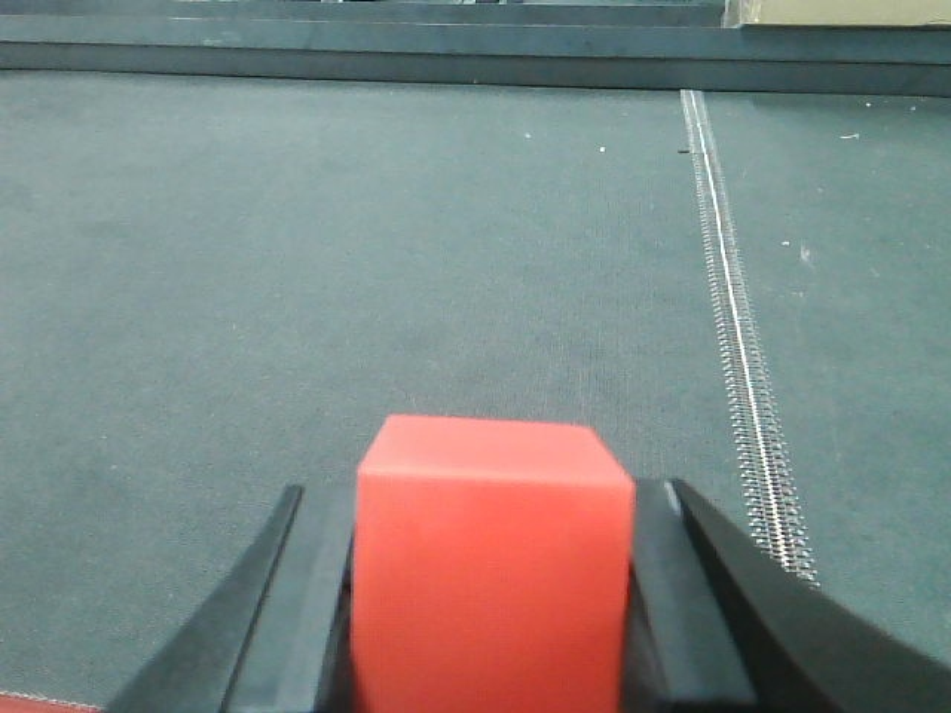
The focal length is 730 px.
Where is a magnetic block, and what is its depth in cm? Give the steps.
Location: (497, 523)
Edge pixels: (353, 562), (627, 574)
Size in pixels = √((627 − 353)² + (574 − 562)²) = 274 px
Physical size ≈ 3.5 cm
Distance = focal length × physical size / size in pixels = 730 × 3.5 / 274 = 9.3 cm
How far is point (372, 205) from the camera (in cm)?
73.5
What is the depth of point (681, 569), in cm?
9.3
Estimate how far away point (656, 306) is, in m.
0.58
